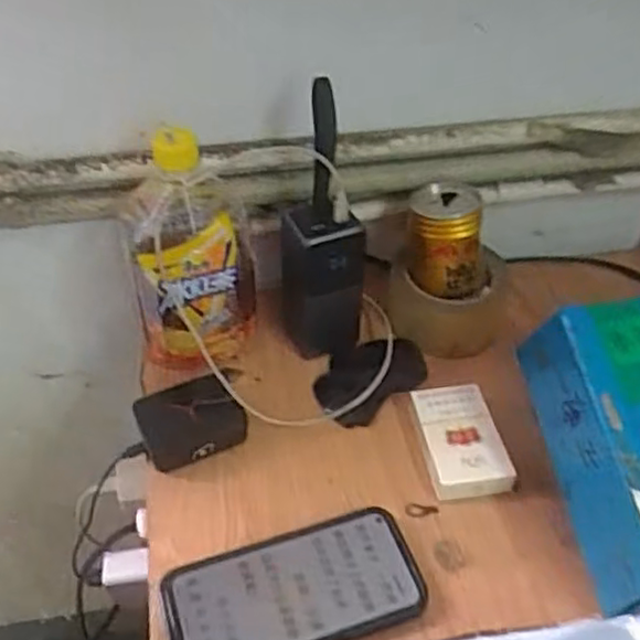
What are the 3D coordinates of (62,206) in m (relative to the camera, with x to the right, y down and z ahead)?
(-0.201, -0.088, 0.582)

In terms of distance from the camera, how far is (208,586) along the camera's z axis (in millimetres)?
482

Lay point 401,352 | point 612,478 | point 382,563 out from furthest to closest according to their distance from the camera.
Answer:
1. point 401,352
2. point 382,563
3. point 612,478

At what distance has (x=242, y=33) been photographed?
20.57 inches

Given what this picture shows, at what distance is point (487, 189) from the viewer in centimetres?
67.2

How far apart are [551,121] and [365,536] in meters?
0.381

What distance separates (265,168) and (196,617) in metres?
0.343

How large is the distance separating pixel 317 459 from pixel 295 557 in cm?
8.8

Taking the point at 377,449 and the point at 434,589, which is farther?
the point at 377,449

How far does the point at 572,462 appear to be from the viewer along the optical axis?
477 mm

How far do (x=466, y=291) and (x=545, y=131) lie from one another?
15.3 cm

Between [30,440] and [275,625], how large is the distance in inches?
17.90

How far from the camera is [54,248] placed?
2.022 feet

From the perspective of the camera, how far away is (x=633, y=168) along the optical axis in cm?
68.6

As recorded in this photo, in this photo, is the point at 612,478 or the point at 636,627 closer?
the point at 636,627

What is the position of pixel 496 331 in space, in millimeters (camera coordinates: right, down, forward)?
(152, 10, 640)

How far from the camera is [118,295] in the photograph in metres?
0.684

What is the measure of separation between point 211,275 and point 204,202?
78 mm

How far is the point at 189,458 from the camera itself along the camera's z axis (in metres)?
0.560

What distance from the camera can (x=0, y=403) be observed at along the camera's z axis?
76.3 cm

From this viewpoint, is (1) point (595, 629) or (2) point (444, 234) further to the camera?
(2) point (444, 234)

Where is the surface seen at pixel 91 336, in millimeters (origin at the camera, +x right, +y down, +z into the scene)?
(-223, 16, 722)

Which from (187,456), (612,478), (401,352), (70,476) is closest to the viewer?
(612,478)
